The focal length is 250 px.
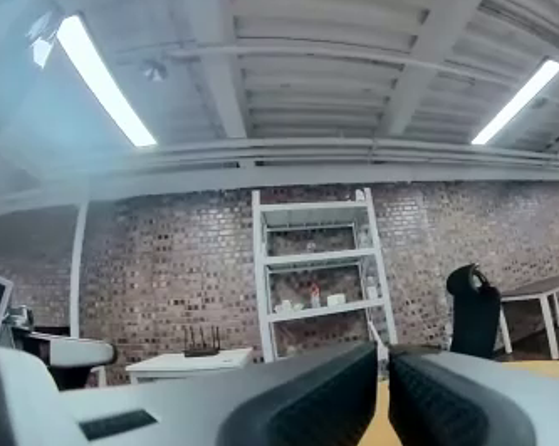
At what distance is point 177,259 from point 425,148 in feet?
9.980

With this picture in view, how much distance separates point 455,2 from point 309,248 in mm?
2335

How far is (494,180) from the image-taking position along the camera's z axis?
2.829 metres

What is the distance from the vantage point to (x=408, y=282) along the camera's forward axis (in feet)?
8.187

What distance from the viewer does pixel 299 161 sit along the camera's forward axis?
3.105m

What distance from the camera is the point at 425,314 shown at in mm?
2352

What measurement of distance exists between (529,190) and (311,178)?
3.510m

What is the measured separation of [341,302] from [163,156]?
240.9 centimetres

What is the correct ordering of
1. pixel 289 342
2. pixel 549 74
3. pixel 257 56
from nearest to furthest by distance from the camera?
pixel 549 74 < pixel 257 56 < pixel 289 342

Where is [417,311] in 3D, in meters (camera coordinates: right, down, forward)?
(1.413, 0.978, 2.380)

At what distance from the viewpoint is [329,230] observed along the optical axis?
2.773m

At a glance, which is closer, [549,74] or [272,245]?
[549,74]

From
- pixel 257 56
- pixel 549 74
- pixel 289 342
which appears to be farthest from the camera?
pixel 289 342

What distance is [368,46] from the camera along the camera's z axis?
178.6 centimetres

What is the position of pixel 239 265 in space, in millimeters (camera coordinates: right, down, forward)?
(-432, 447, 2831)

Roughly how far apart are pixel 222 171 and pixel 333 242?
1.567m

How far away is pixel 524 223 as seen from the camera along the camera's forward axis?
8.342 ft

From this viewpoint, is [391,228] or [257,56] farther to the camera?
[391,228]

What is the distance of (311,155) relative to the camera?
2723 mm

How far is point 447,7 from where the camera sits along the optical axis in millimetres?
1162

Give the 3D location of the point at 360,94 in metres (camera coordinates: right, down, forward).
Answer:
(0.739, -1.318, 2.354)

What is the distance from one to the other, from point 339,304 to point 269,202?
1512mm
